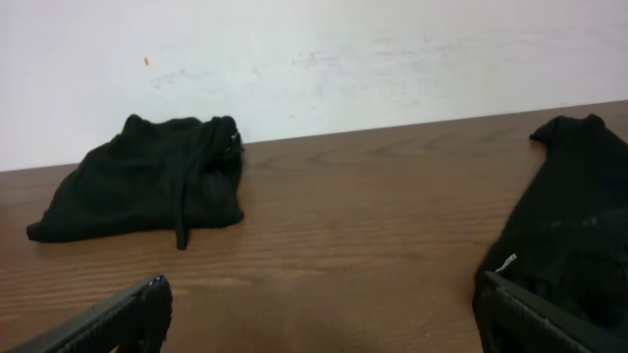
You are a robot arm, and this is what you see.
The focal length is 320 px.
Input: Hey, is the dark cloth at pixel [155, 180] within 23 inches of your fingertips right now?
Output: yes
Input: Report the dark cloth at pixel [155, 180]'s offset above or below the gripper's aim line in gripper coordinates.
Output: The gripper should go 4.4 inches down.
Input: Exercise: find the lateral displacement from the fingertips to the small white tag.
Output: Roughly 7.7 inches to the right.
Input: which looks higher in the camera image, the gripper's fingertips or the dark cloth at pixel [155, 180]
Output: In the camera image, the dark cloth at pixel [155, 180] appears higher than the gripper's fingertips.
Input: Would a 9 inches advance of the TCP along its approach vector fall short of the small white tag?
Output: no
